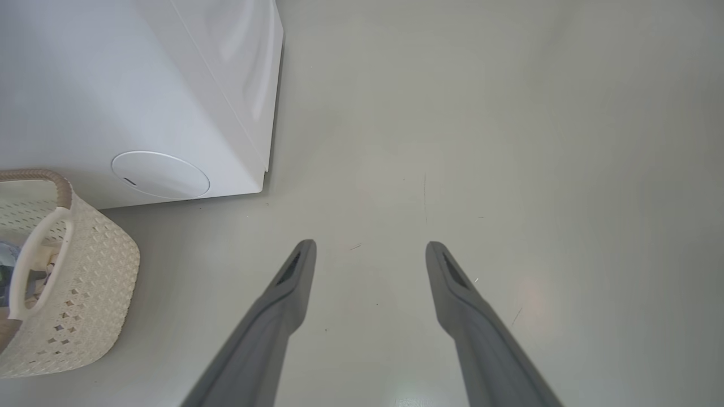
What is the range offset of point (288, 155) behind the washing machine @ (85, 85)? Use mm.
Answer:
223 millimeters
Which object has the greater depth, point (535, 220) or point (222, 116)?
Answer:
point (535, 220)
Compare point (64, 144) with point (331, 133): which one is closer to the camera?
Answer:
point (64, 144)
